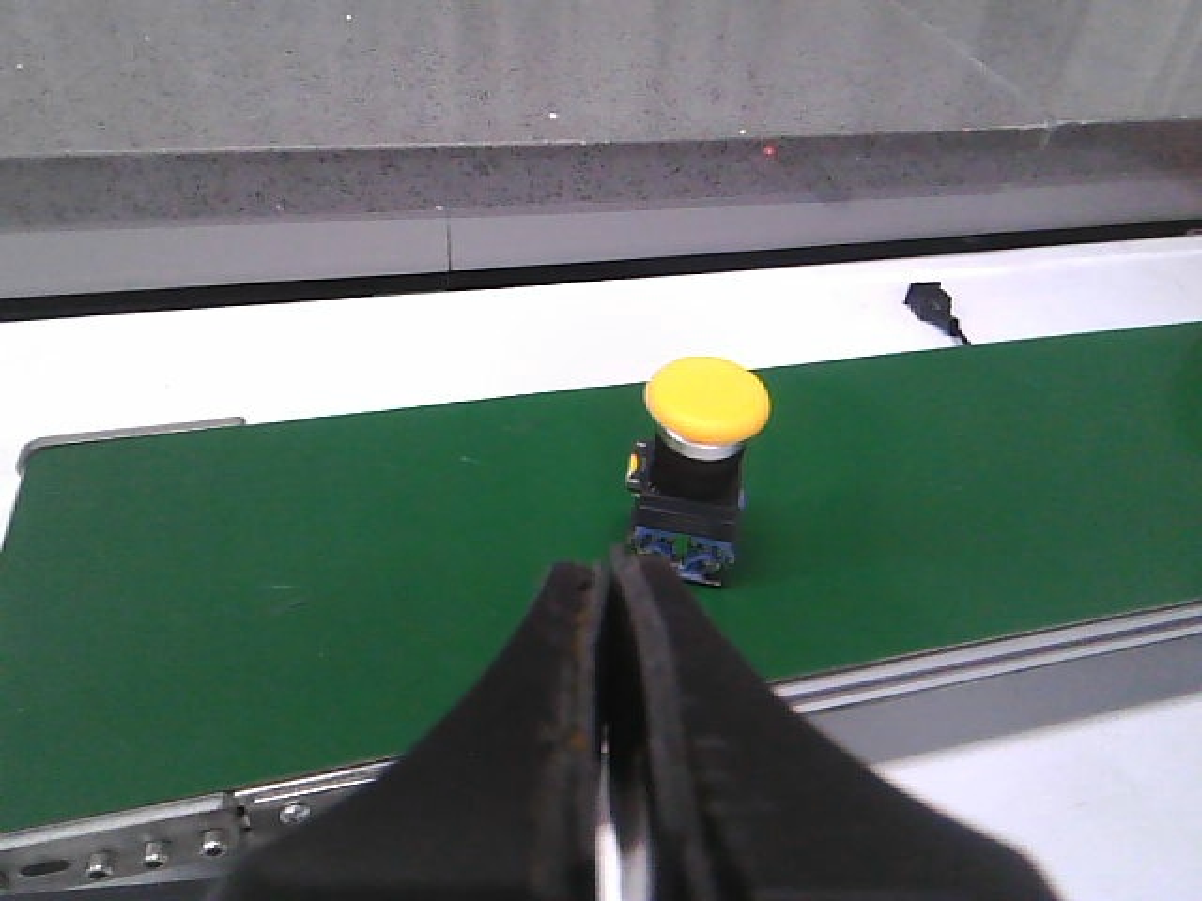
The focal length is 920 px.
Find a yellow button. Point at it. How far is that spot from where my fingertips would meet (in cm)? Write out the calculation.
Where the fingertips would meet: at (599, 675), depth ≈ 11.6 cm
Yellow button: at (708, 398), depth ≈ 28.8 cm
Ahead = object depth - fingertip depth = 28.8 - 11.6 = 17.2 cm
Right of the fingertips ≈ 3.4 cm
Down from the fingertips ≈ -3.7 cm
Total distance = sqrt(ahead^2 + right^2 + down^2) = sqrt(17.2^2 + 3.4^2 + (-3.7)^2) = 17.9 cm
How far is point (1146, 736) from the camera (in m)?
0.370
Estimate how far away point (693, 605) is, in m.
0.097
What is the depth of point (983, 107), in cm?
58.8
